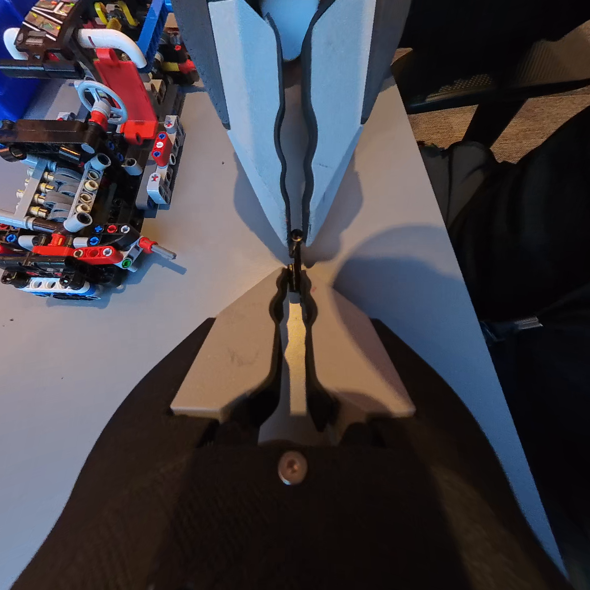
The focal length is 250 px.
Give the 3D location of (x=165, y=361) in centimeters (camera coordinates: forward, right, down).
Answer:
(7.8, -4.1, 2.1)

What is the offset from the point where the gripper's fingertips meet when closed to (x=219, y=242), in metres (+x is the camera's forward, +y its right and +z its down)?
(0.021, -0.052, -0.022)

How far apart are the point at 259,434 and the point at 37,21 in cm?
25.3

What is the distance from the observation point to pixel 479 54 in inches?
10.02

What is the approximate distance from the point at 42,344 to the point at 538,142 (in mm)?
1658

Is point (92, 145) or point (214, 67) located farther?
point (92, 145)

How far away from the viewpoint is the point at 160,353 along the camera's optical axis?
150 mm

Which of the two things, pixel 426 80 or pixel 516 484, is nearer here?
pixel 516 484

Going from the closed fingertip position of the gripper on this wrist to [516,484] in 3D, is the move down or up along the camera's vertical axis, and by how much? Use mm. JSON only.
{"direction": "down", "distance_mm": 114}

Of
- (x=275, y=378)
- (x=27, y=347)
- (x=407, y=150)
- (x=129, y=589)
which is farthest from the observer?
(x=407, y=150)

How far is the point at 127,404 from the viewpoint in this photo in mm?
65

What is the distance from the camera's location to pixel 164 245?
0.172m

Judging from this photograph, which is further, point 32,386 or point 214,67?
point 32,386

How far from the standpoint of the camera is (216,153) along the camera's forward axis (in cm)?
19.6

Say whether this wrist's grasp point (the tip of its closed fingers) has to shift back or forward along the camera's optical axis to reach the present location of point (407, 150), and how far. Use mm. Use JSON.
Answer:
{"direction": "forward", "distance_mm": 45}

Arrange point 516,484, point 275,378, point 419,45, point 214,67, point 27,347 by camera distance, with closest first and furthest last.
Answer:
point 275,378 < point 214,67 < point 516,484 < point 27,347 < point 419,45

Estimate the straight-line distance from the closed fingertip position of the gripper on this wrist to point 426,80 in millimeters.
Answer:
276

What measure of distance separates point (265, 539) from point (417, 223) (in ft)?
0.620

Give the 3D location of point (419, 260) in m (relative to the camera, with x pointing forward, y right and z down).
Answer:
(0.169, 0.085, -0.024)

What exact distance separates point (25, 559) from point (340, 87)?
0.866ft

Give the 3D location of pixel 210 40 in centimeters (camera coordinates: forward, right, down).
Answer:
(9.8, -3.4, -10.1)

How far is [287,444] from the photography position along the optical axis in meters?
0.136

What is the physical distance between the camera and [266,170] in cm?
12.2

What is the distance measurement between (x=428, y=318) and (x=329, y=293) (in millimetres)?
86

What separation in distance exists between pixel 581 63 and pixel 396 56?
19.2cm

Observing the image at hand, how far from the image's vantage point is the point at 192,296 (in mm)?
161

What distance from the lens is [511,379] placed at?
0.207m
